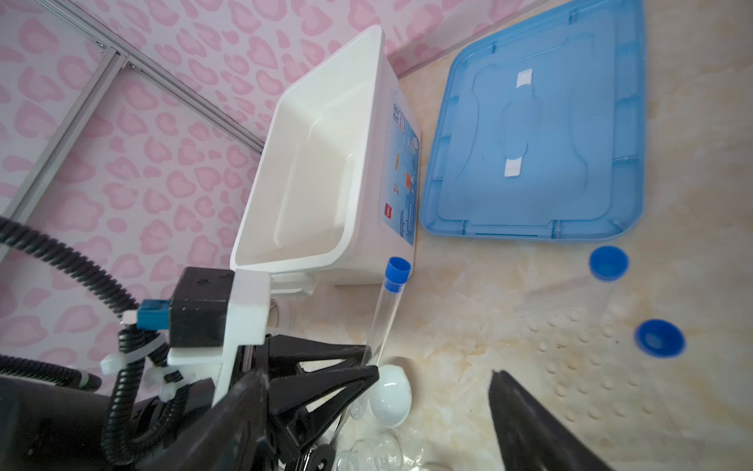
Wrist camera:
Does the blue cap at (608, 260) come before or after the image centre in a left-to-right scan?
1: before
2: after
2: after
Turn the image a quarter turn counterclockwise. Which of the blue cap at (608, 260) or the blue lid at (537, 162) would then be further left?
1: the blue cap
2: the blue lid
2: the blue lid
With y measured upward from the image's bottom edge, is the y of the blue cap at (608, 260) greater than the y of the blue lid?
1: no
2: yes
1: no
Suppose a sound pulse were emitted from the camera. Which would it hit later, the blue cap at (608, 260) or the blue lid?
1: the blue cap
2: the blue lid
2: the blue lid
